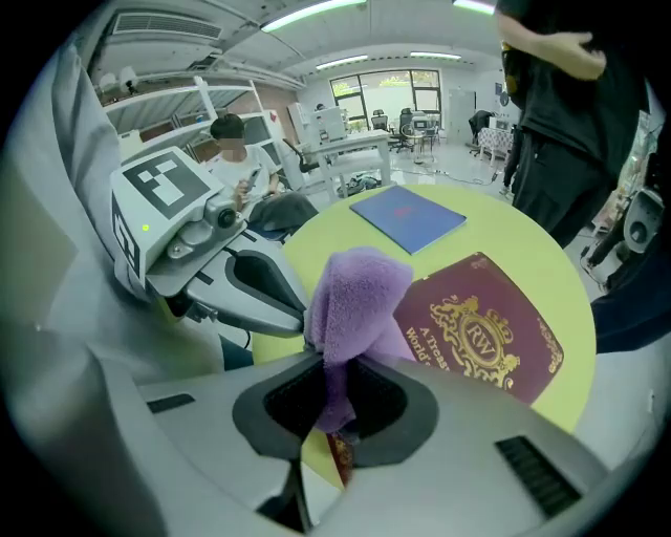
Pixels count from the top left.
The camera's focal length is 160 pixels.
the surface at column 294, row 156 camera distance (centimetres): 233
depth order the surface at column 203, row 195 vs the surface at column 297, row 193 - farther: surface at column 297, row 193
the surface at column 297, row 193 to the surface at column 396, row 178 dist (centimetres): 233
the surface at column 245, row 276 z-depth (centimetres): 15
distant one of the surface at column 396, row 178, the surface at column 414, row 223: surface at column 396, row 178
the surface at column 245, row 270 depth value (centimetres): 14
